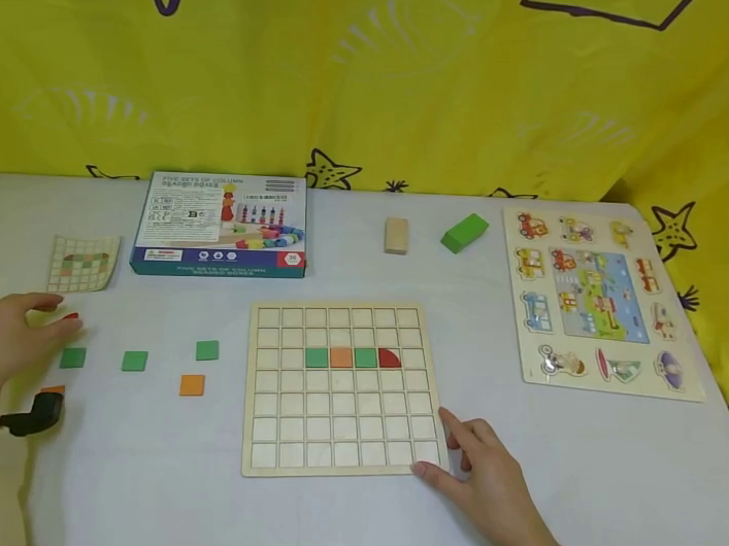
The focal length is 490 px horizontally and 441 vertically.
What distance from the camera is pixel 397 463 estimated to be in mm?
540

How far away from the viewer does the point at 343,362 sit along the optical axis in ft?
1.938

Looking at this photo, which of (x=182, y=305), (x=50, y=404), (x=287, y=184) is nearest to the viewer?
(x=50, y=404)

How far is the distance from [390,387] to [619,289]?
0.357 m

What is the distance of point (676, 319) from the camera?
68.4 centimetres

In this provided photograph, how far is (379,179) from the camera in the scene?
0.718 m

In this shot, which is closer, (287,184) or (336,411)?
(336,411)

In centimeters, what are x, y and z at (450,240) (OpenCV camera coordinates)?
(11.9, -5.2, 69.3)

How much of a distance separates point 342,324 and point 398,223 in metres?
0.194

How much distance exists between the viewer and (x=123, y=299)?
59.2 cm

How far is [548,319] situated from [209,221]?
18.36 inches

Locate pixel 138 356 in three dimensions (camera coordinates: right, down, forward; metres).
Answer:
(-0.267, 0.110, 0.559)

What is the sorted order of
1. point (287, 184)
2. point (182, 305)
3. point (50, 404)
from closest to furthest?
1. point (50, 404)
2. point (182, 305)
3. point (287, 184)

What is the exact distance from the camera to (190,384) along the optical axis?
55.3 centimetres

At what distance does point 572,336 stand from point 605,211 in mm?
248

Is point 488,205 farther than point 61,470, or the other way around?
point 488,205

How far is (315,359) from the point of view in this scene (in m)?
0.590

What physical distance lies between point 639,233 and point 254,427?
0.623 meters

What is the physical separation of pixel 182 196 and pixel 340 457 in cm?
42.0

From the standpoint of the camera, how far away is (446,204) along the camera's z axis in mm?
750

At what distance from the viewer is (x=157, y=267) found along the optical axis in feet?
1.960

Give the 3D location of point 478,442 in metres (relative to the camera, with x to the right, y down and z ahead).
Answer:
(0.116, 0.193, 0.523)
